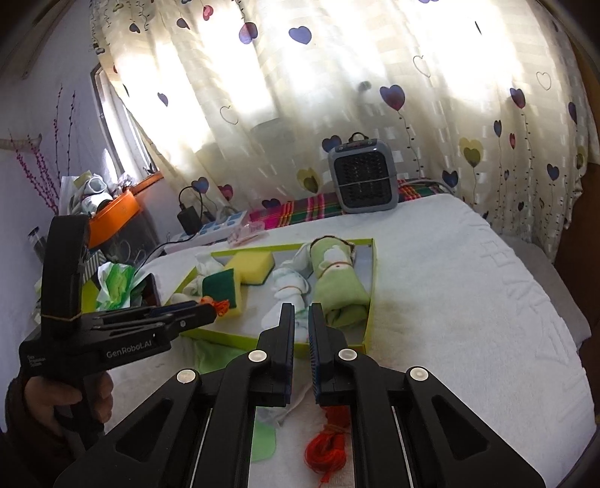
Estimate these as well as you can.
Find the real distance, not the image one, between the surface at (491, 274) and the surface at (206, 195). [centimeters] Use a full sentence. Between the surface at (491, 274) and the surface at (206, 195), the distance is 61.6 cm.
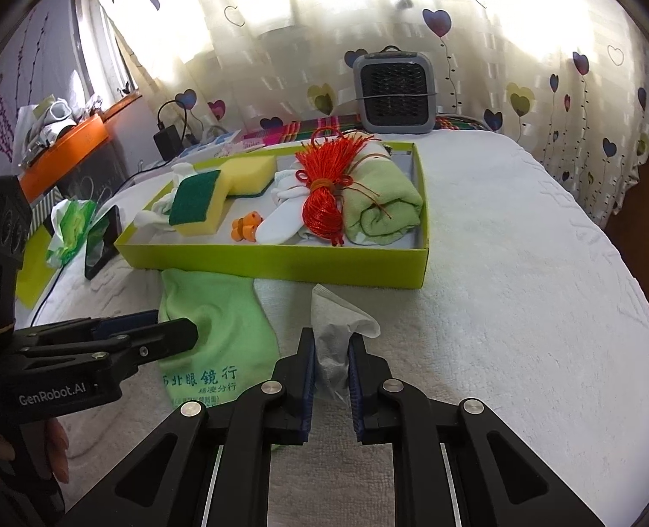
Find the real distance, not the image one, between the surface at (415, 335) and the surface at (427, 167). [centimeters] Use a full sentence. Between the surface at (415, 335) and the surface at (427, 167), the distance is 19.7 cm.
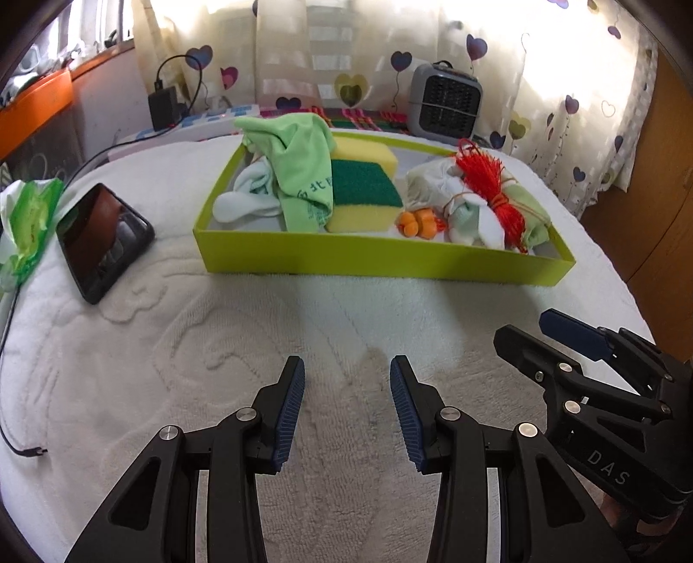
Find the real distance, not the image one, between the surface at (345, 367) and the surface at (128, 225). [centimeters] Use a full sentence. Between the surface at (345, 367) and the surface at (128, 225), the distance is 19.1 cm.
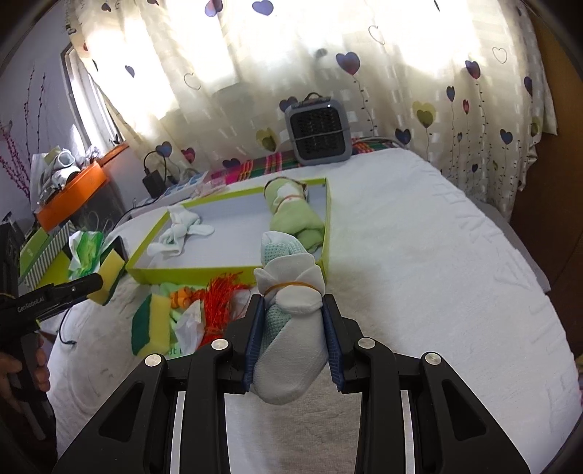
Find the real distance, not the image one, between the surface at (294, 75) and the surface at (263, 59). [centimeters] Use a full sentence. Between the surface at (294, 75) and the surface at (263, 59), the distance is 8.4 cm.
